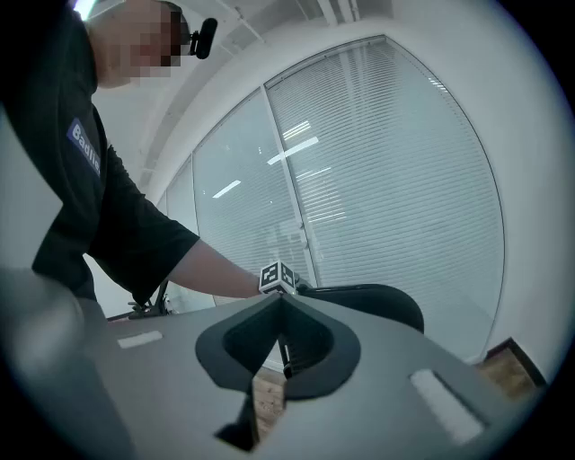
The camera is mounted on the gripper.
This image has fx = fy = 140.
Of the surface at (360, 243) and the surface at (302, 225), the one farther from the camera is the surface at (302, 225).
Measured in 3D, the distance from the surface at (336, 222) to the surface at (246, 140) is 0.88 m.
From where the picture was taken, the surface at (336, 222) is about 0.66 m away.
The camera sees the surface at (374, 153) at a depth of 0.55 m.
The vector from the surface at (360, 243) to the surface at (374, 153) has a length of 0.45 m.
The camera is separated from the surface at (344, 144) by 0.61 m.
